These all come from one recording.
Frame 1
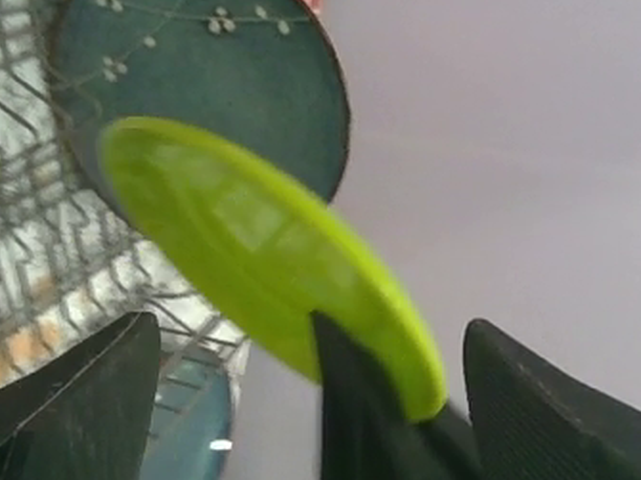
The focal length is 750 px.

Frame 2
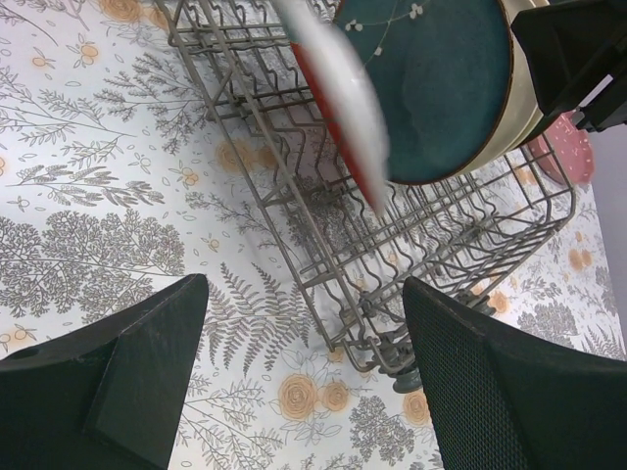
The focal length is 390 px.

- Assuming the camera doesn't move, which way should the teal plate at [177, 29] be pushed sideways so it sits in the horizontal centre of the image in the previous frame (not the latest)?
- Right.
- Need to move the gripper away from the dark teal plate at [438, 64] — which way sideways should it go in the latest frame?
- Left.
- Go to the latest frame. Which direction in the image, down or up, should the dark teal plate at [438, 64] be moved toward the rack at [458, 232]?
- Down.
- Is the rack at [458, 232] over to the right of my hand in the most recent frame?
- Yes.
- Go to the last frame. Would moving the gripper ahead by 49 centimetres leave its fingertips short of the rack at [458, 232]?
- No.
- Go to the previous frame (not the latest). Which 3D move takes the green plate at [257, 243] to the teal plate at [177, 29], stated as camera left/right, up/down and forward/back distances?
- Left 6.6 centimetres / up 13.4 centimetres / forward 20.6 centimetres.
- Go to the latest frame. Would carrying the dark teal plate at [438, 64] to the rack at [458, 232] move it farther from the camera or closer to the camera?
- Farther.
